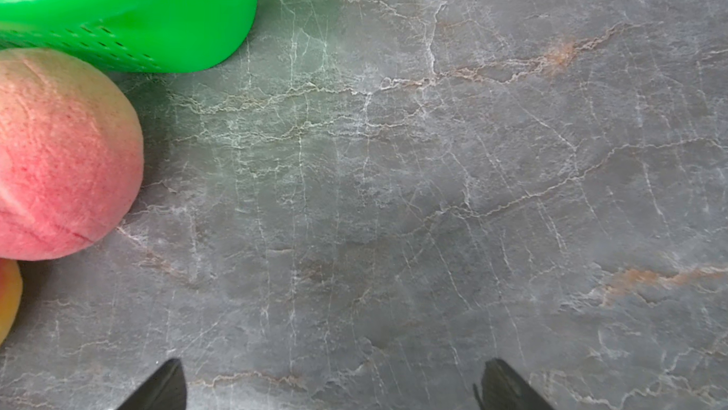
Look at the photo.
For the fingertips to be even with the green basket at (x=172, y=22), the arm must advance 0.08 m.
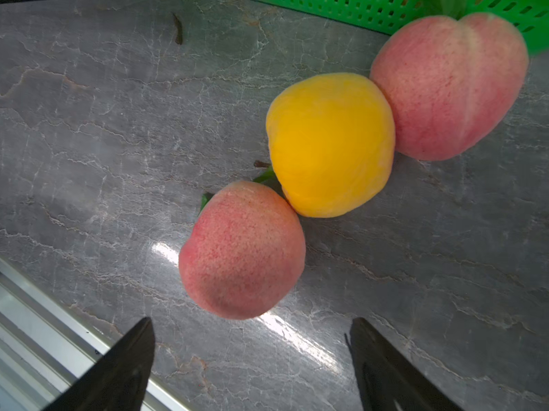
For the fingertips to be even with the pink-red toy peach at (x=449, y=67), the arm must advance 0.07 m.
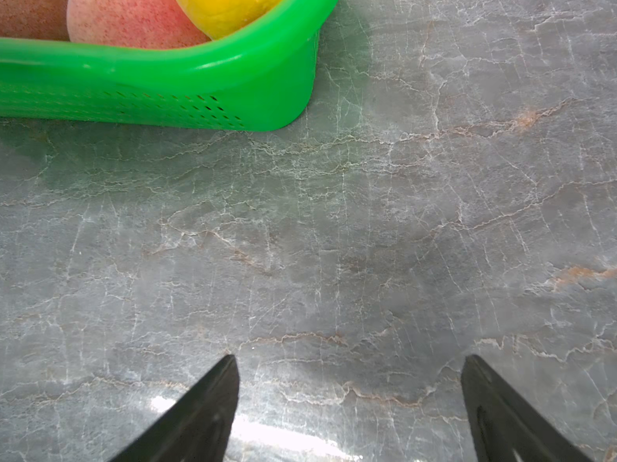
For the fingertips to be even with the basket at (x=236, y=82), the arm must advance 0.05 m.
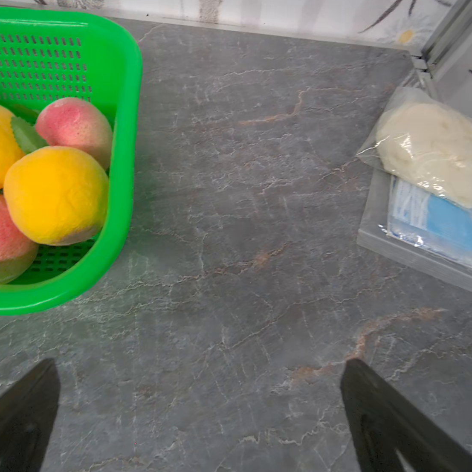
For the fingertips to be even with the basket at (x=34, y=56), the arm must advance 0.28 m.
